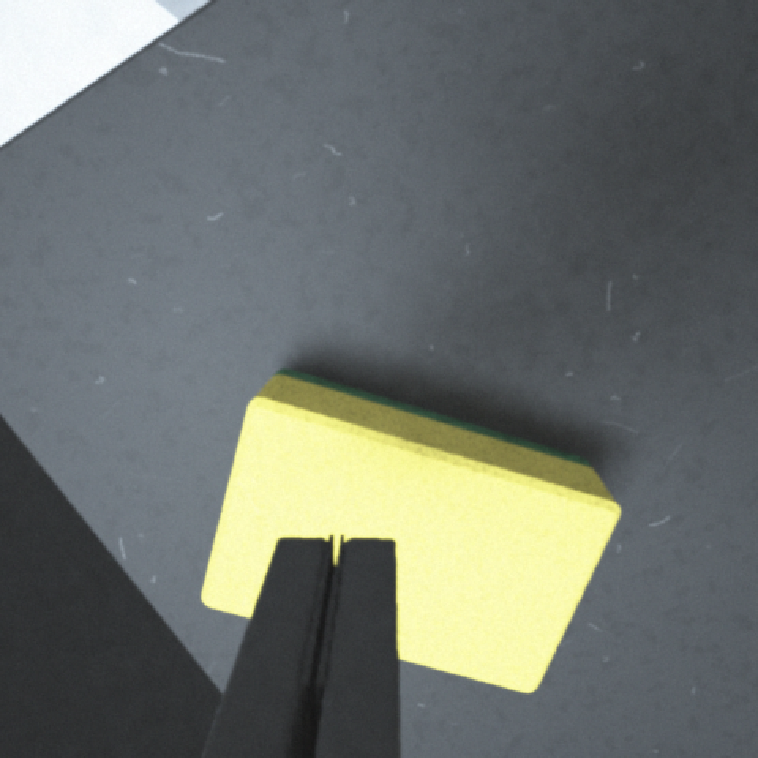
Estimate depth: the sponge near (x=446, y=507). Measure in mm. Digits only.
148
How far must the fingertips go to be at the spot at pixel (x=119, y=256)? Measure in mm. Digits only.
115
Lateral offset direction of the sponge near (x=446, y=507) relative to the TCP: left or right?
right
The spot at pixel (x=105, y=646) — how far ahead of the fingertips along the approach axis? Measure in mm. Digits only.
257
